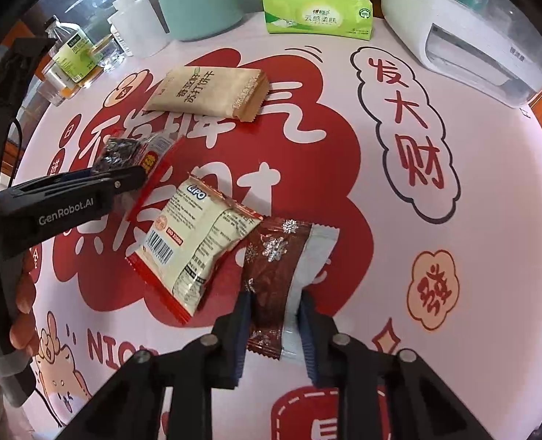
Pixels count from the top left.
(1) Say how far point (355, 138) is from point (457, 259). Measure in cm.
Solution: Straight line: 12.2 cm.
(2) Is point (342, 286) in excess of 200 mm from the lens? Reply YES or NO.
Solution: NO
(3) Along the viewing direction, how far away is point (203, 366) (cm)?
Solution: Point (203, 366) sits about 5.8 cm away.
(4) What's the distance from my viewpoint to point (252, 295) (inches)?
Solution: Point (252, 295) sits about 4.5 in away.
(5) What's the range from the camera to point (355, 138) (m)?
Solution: Point (355, 138) sits about 0.156 m away.
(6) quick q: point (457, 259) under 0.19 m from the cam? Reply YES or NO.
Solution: YES
